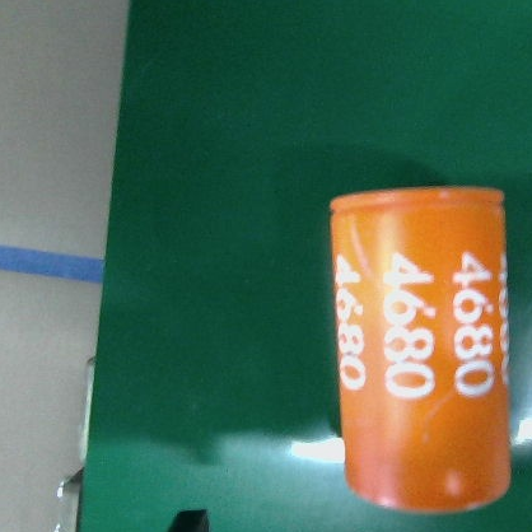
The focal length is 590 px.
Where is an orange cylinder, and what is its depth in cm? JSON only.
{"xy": [418, 252], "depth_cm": 13.3}
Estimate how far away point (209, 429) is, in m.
0.181
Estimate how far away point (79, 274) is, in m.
0.244
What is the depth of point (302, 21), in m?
0.170
